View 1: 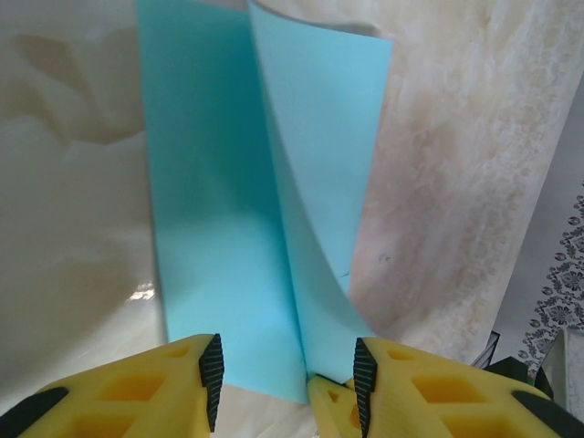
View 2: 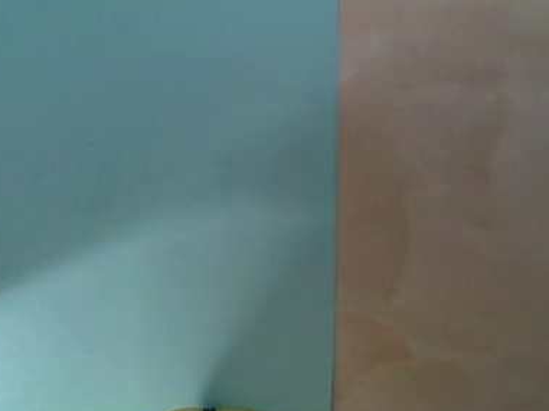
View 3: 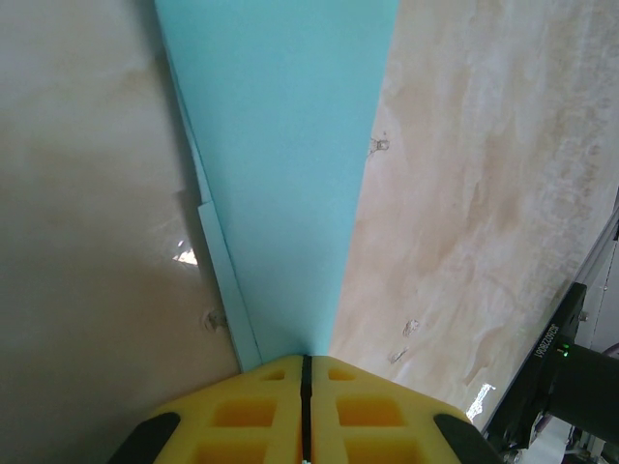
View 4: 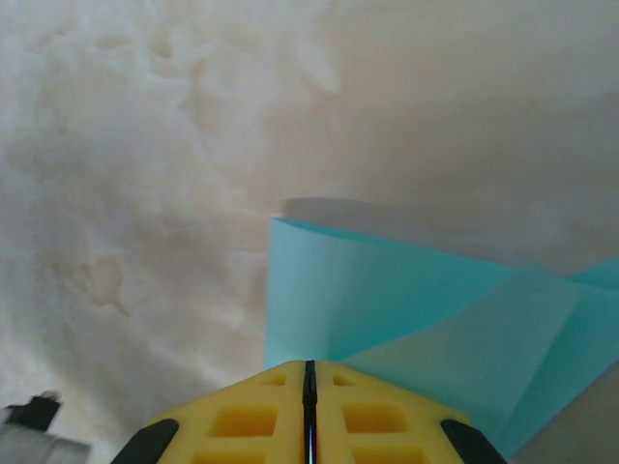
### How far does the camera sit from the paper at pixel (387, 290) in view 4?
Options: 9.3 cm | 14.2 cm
9.3 cm

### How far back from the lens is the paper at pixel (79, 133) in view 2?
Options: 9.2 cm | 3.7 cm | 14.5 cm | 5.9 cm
9.2 cm

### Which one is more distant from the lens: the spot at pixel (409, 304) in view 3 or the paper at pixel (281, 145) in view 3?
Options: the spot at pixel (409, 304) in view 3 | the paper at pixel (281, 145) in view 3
the spot at pixel (409, 304) in view 3

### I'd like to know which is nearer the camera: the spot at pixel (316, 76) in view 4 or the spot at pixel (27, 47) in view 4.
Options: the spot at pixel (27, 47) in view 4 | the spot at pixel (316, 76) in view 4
the spot at pixel (316, 76) in view 4

